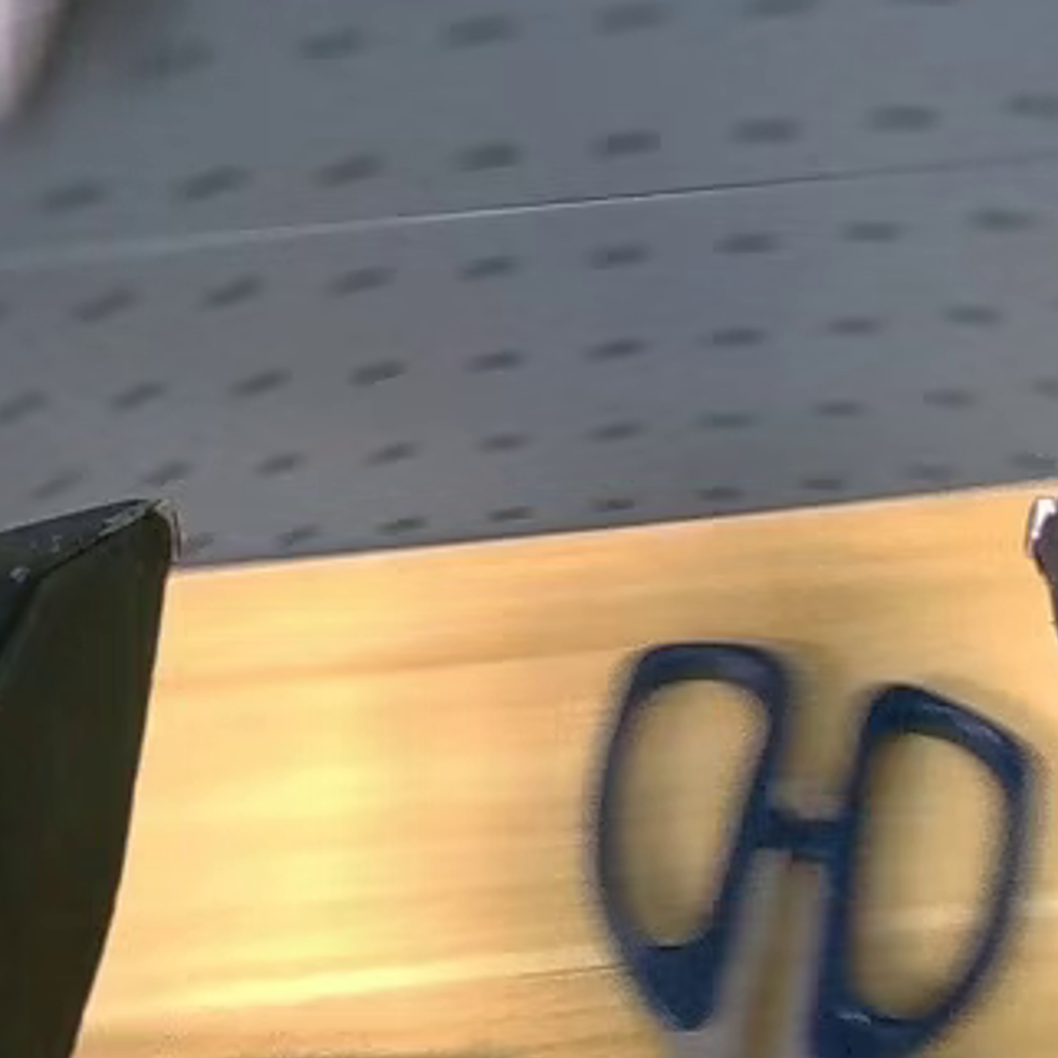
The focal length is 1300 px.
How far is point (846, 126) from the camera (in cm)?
22.6
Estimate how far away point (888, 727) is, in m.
0.256
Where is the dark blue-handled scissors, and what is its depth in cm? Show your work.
Pixel: (694, 984)
Edges: (595, 858), (994, 956)
Size in pixels = √((994 - 595)² + (956 - 858)²) = 411 px
Real size ≈ 7.2 cm
Depth = focal length · real size / size in pixels = 1300 · 7.2 / 411 = 22.8 cm
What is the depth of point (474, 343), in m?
0.258
